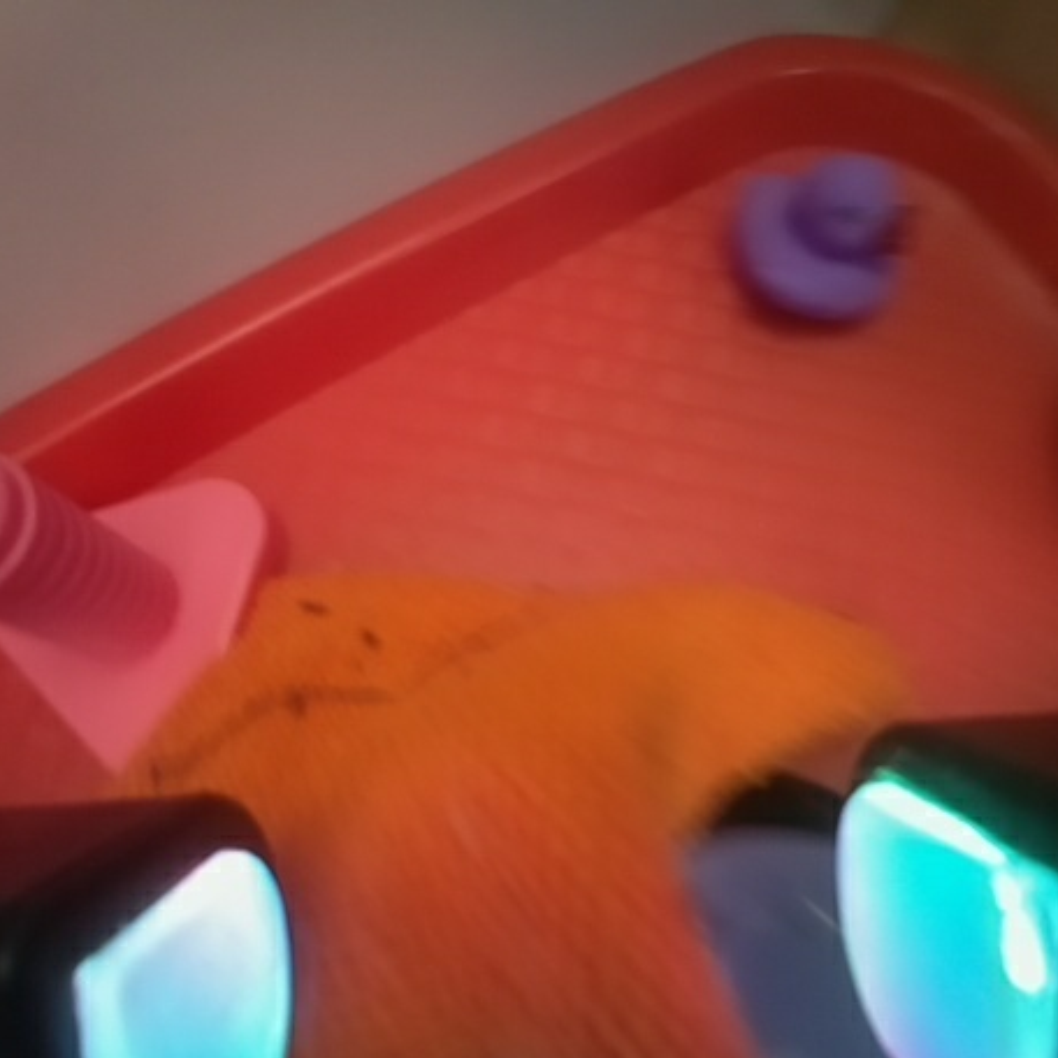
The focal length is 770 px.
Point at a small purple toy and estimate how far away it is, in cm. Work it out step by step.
Location: (813, 233)
Endpoints: (737, 223), (898, 245)
Size in the image = √((898 − 737)² + (245 − 223)²) = 162 px
True size ≈ 3.1 cm
Distance from the camera = focal length × true size / size in the image = 770 × 3.1 / 162 = 14.7 cm
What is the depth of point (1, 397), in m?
0.120
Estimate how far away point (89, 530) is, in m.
0.100
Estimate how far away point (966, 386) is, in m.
0.158
